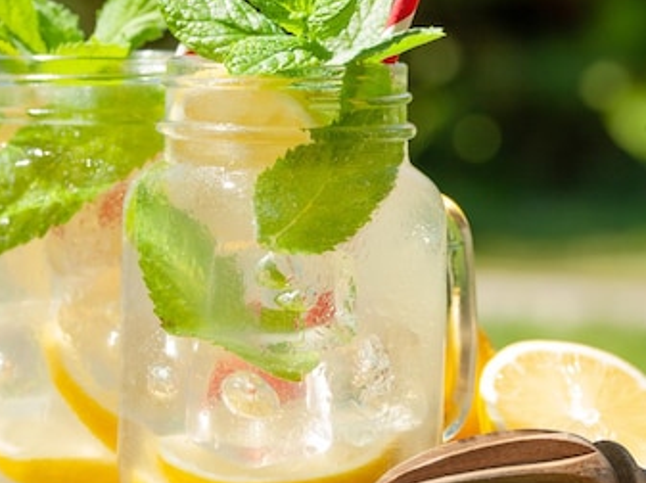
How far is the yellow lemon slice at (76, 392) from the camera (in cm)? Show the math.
Edge pixels: (44, 351), (116, 441)
True size ≈ 3.2 cm
Size in pixels = √((116 - 44)² + (441 - 351)²) = 115 px
Focal length ≈ 3500 px
Depth = focal length × true size / size in pixels = 3500 × 3.2 / 115 = 97.4 cm
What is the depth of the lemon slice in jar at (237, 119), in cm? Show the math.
Edge pixels: (166, 119), (311, 119)
True size ≈ 3.8 cm
Size in pixels = 311 - 166 = 145 px
Depth = focal length × true size / size in pixels = 3500 × 3.8 / 145 = 91.7 cm
